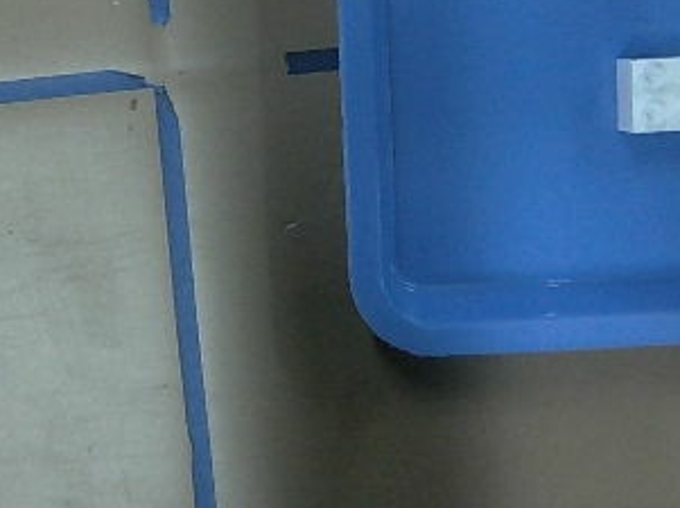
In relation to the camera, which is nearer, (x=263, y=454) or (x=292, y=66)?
(x=292, y=66)

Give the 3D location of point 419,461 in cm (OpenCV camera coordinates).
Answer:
(3.6, 9.7, 51.3)

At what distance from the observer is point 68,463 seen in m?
0.497

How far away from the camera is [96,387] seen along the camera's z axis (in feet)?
1.612

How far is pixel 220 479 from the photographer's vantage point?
0.506m

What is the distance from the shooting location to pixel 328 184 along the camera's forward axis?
1.584ft

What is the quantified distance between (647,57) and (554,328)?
0.130 meters

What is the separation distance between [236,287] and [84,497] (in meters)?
0.125

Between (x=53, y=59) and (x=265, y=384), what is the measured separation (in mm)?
181

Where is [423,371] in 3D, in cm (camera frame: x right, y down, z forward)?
(3.8, 5.4, 50.4)

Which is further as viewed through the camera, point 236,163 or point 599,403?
point 599,403

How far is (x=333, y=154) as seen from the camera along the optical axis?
18.91 inches

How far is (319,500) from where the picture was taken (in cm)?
51.2

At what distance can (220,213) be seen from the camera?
1.578ft

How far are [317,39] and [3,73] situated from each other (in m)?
0.144

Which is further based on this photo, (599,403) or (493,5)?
(599,403)

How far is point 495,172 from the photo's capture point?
1.600ft

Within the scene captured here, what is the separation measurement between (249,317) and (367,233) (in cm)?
7.5

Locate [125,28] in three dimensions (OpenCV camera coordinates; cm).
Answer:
(-9.7, -10.2, 46.0)

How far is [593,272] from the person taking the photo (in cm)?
50.1

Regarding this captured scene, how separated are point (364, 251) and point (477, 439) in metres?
0.116
